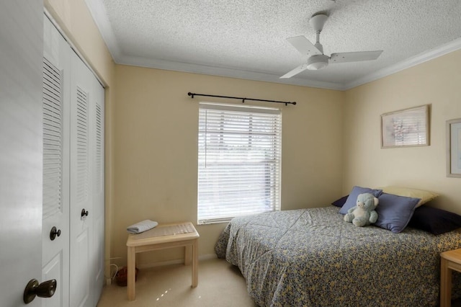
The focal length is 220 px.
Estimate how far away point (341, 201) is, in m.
3.240
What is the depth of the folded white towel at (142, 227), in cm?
243.2
